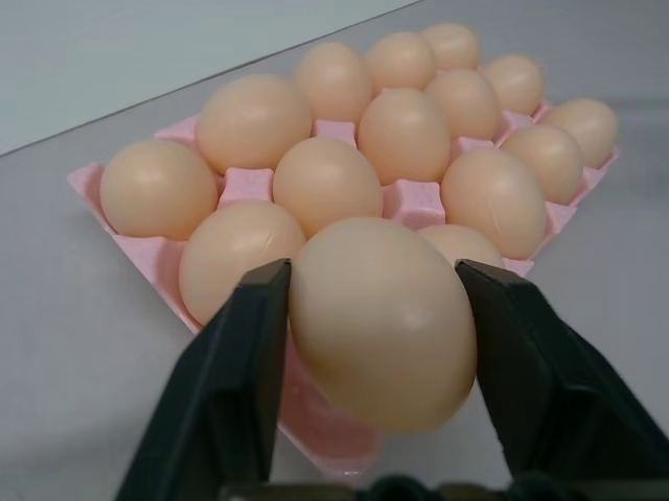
Question: From this vantage point, how far off is the point at (x=193, y=228)?
Answer: I'd estimate 14.1 cm.

Question: From this vantage point, how far off is the point at (x=615, y=410)?
Answer: I'd estimate 6.2 cm.

Question: From this vantage point, how far off is the point at (x=352, y=227)?
Answer: I'd estimate 10.0 cm.

Question: From this vantage point, how far off is the point at (x=400, y=379)?
Answer: I'd estimate 8.2 cm.

